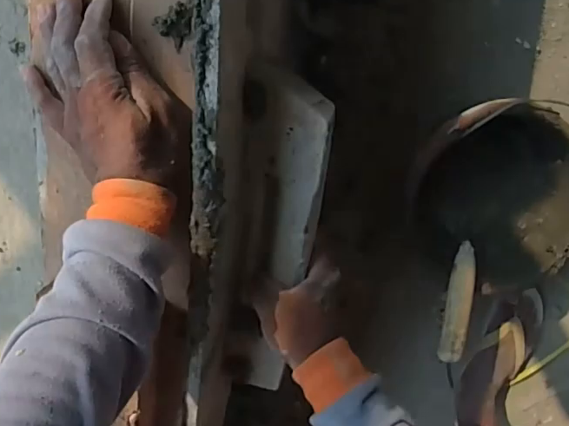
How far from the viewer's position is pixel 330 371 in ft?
1.39

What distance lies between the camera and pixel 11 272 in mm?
553

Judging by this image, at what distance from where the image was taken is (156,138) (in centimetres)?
32.2

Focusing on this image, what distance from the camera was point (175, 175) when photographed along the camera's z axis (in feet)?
1.12

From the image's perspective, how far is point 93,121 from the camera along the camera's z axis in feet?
1.03

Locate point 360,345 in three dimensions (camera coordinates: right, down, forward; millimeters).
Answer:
(131, 209, 856)

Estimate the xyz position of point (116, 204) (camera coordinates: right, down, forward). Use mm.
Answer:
(-106, -6, 325)

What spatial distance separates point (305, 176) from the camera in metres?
0.39

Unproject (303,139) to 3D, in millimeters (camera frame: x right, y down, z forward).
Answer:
(15, -51, 374)

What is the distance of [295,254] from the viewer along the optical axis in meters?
0.42

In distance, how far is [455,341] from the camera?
599 millimetres

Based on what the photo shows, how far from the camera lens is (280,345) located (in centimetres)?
42.7
